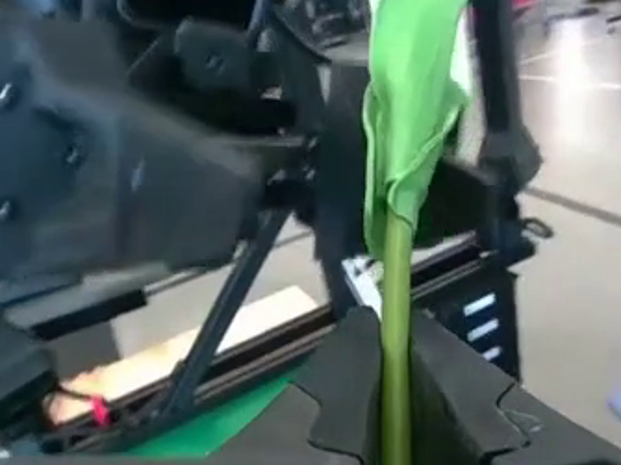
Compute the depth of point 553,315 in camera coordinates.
1.981 m
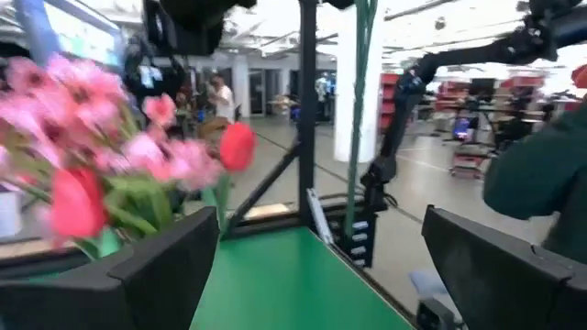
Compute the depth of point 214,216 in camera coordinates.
0.103 m
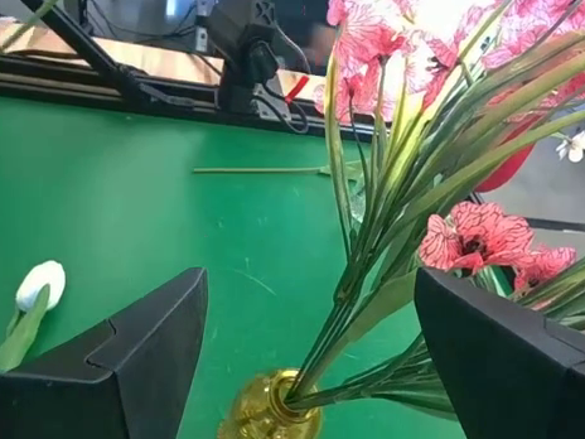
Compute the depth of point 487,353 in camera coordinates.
0.080 m
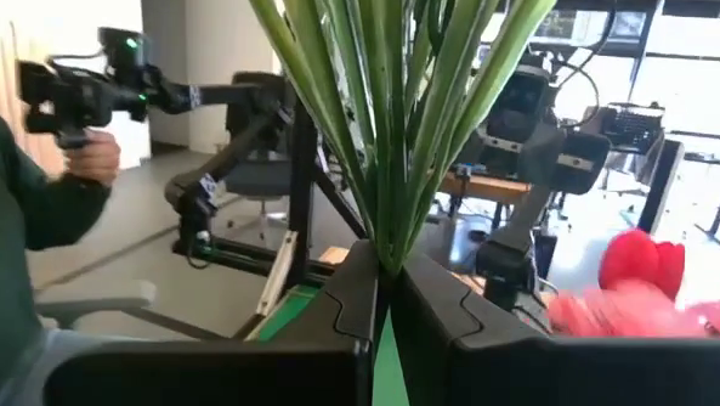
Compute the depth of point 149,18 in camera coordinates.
4.114 m
